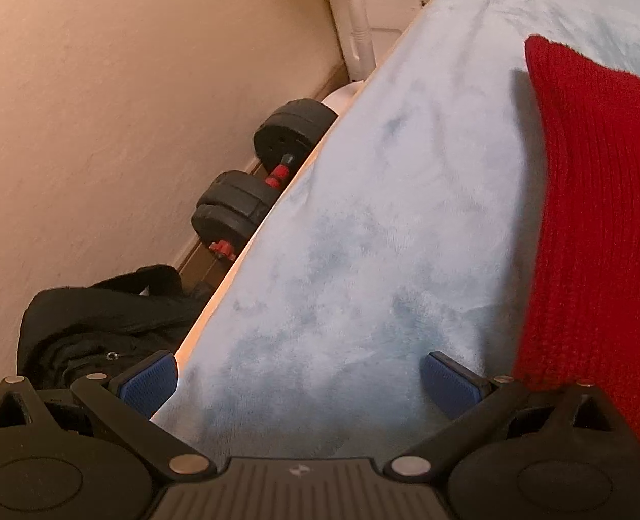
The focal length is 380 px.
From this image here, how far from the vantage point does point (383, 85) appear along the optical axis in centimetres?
29.7

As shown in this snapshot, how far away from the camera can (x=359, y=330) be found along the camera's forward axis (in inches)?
7.16

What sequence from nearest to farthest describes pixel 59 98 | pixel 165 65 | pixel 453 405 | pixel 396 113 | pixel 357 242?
pixel 453 405
pixel 357 242
pixel 396 113
pixel 59 98
pixel 165 65

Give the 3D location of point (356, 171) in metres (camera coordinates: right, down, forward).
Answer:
(0.024, -0.058, 0.243)

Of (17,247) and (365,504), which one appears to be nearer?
(365,504)

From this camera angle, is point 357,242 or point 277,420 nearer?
point 277,420

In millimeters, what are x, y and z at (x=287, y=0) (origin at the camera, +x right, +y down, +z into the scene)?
(-70, -613, 743)

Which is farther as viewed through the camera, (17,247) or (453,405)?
(17,247)

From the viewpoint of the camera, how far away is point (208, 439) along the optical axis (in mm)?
159

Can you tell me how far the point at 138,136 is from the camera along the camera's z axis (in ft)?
1.858

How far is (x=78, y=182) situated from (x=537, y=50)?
60.7 cm

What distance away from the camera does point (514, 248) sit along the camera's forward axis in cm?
18.0

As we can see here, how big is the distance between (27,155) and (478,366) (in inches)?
22.83

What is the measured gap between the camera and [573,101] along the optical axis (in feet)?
0.560

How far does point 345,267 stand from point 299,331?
0.140ft

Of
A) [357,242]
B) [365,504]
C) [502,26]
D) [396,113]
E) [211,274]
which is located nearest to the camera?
[365,504]

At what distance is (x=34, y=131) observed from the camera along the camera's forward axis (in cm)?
40.2

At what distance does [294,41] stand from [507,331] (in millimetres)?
884

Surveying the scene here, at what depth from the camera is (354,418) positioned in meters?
0.152

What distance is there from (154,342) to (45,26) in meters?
0.462

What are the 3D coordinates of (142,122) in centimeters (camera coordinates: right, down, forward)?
(-29.9, -23.5, 56.5)

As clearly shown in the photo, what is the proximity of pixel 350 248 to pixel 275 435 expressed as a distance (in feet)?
0.351

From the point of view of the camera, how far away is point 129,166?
572mm
